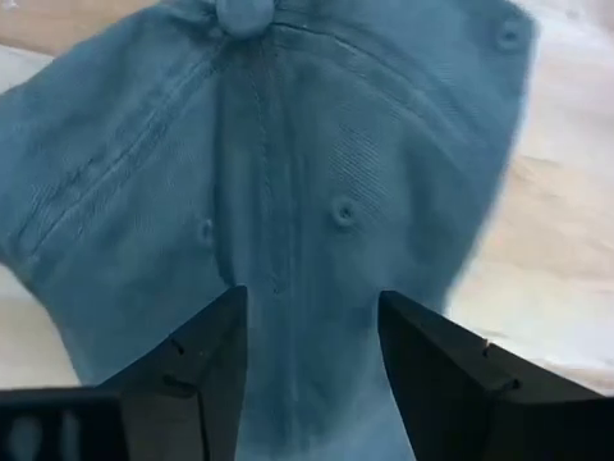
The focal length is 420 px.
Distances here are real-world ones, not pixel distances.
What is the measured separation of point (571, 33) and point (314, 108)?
0.520ft

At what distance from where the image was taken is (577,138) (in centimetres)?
22.1

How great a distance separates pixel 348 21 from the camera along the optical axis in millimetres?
124

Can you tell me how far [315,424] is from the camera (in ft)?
0.456

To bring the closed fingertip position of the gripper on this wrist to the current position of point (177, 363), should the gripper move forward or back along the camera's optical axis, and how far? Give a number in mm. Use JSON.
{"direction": "back", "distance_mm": 44}

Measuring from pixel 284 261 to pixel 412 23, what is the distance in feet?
0.268

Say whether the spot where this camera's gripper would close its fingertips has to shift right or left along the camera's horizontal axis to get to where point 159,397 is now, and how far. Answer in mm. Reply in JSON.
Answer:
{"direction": "left", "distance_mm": 22}

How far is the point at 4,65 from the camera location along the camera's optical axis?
0.519 feet

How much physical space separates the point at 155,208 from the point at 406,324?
8.6 centimetres

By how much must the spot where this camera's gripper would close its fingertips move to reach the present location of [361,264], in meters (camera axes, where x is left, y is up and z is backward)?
(-0.013, 0.010, -0.020)

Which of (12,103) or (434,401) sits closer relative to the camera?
(434,401)

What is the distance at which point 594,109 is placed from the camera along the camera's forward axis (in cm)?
22.0

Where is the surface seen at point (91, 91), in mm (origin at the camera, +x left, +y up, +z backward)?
(68, 44, -126)

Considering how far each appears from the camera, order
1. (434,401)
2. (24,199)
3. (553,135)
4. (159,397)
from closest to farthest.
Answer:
1. (159,397)
2. (434,401)
3. (24,199)
4. (553,135)

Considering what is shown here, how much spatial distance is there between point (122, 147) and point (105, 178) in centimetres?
1.1

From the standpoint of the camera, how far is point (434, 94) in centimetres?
12.7

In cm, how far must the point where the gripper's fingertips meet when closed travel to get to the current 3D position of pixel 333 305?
2.4

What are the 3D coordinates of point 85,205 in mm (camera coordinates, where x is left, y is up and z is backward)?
(71, 8, -127)

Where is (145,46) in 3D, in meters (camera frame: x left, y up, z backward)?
(0.051, 0.058, -0.127)

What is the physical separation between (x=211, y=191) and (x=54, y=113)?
2.17 inches

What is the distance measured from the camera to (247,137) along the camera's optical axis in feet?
0.429

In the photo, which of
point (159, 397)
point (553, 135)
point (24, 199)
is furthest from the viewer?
point (553, 135)

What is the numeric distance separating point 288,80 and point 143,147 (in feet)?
0.164

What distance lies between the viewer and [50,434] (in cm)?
3.4

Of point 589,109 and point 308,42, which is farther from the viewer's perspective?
point 589,109

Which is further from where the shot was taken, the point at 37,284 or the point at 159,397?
the point at 37,284

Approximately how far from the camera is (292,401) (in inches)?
5.46
